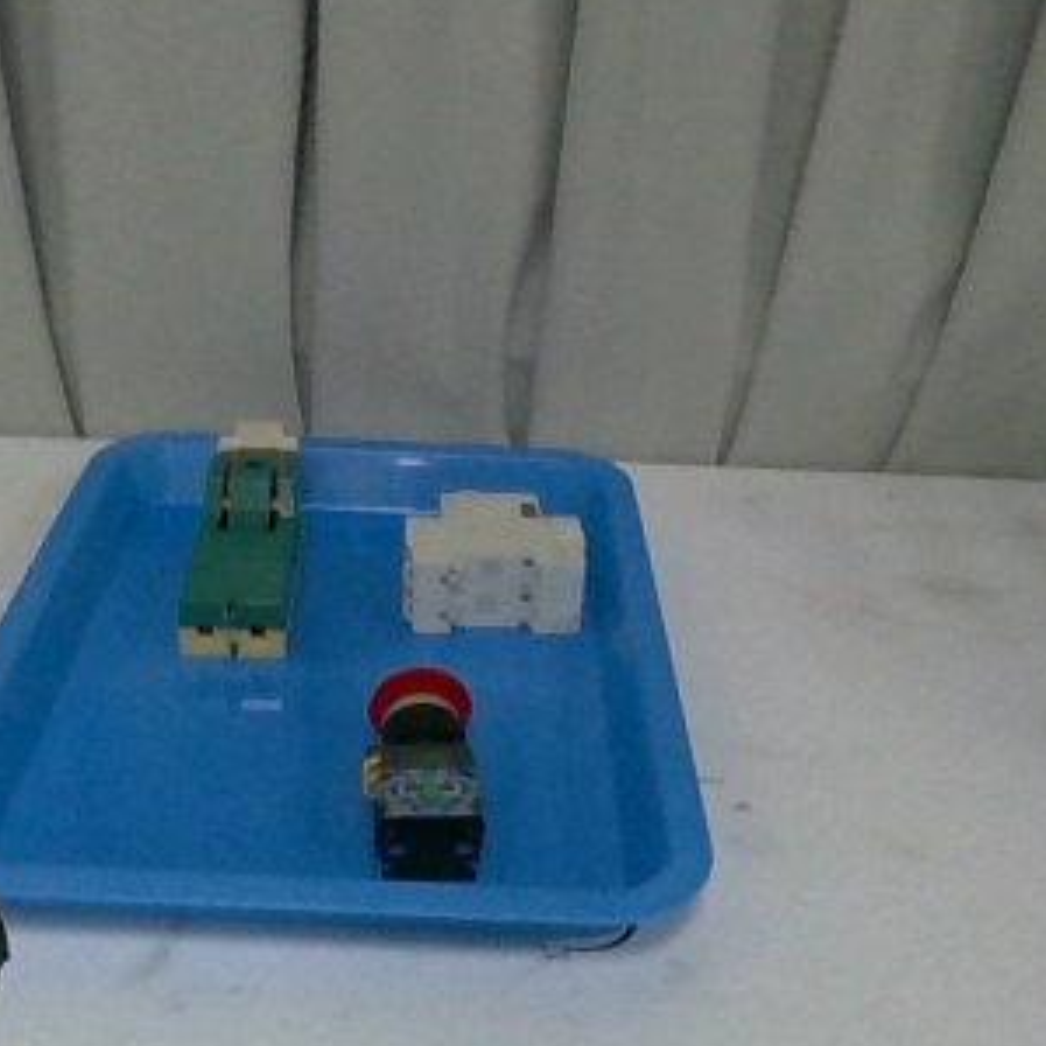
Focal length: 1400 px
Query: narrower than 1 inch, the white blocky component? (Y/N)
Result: N
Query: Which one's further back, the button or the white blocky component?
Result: white blocky component
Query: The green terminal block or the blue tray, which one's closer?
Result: blue tray
